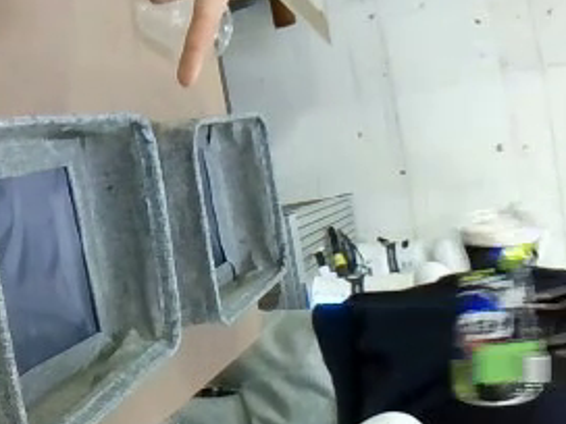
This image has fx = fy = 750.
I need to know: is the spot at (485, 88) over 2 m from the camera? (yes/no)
yes

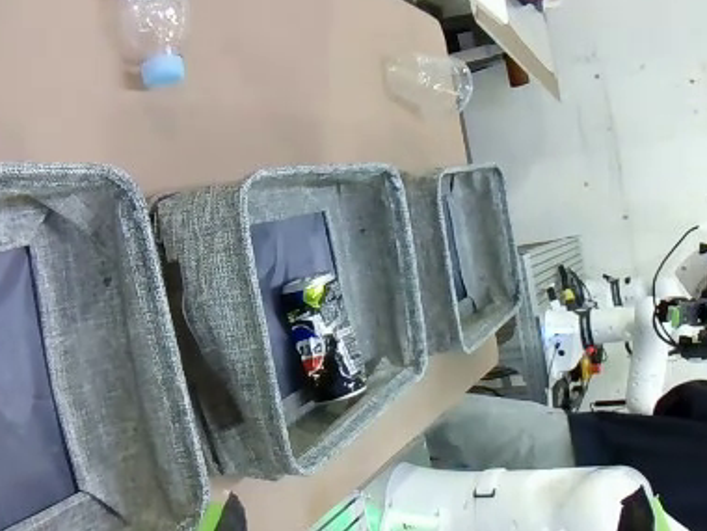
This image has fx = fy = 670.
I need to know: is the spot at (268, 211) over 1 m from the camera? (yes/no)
no

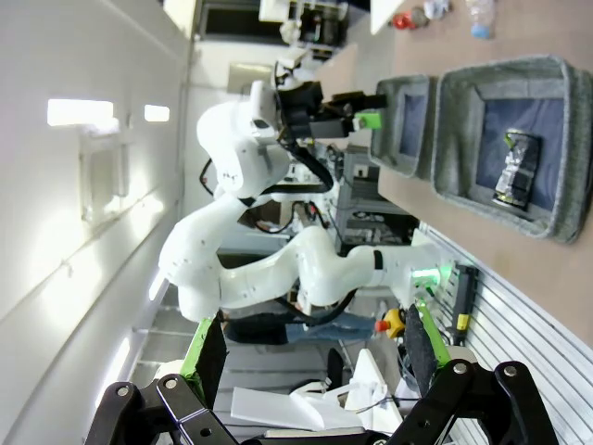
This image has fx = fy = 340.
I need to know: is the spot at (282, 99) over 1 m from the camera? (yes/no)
no

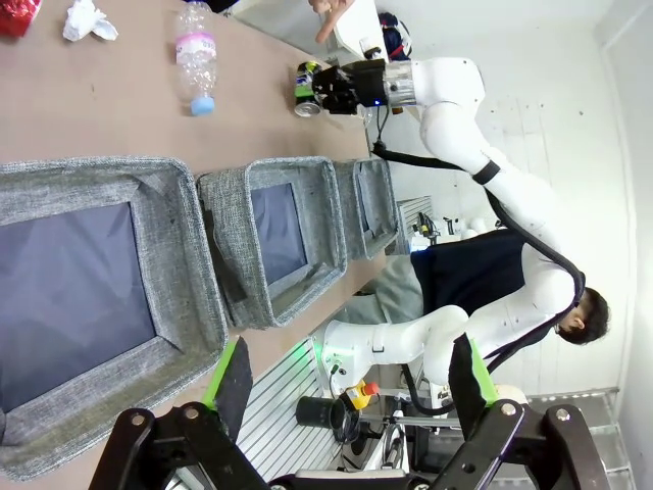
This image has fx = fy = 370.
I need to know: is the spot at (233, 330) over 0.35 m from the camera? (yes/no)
yes

